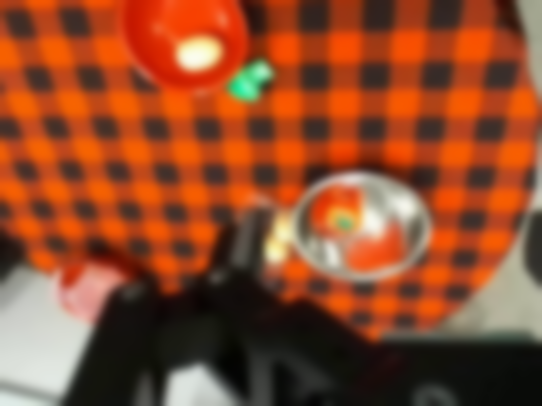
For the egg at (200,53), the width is 63 mm.
